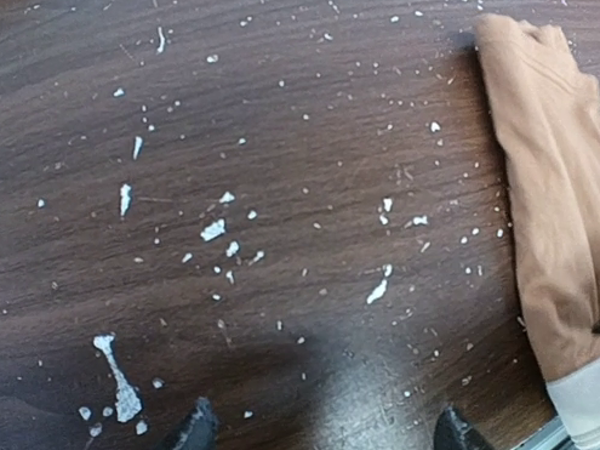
Out of the spot at pixel x=268, y=40 and the spot at pixel x=177, y=402, closest to the camera is the spot at pixel x=177, y=402.
The camera is separated from the spot at pixel x=79, y=268 by 13.8 cm.
The spot at pixel x=291, y=124 lies at a distance from the spot at pixel x=79, y=268 of about 10.4 cm.
